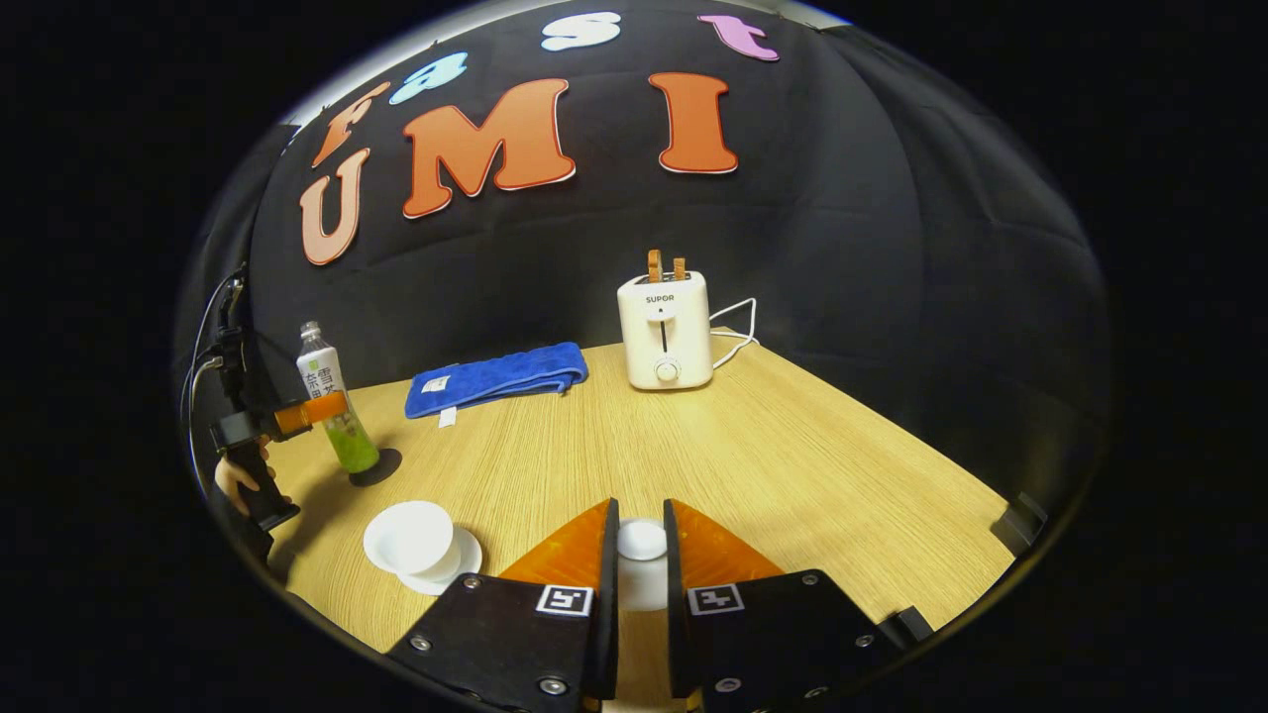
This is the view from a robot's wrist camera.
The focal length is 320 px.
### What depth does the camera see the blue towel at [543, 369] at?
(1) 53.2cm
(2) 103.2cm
1

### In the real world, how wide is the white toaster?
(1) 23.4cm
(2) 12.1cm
2

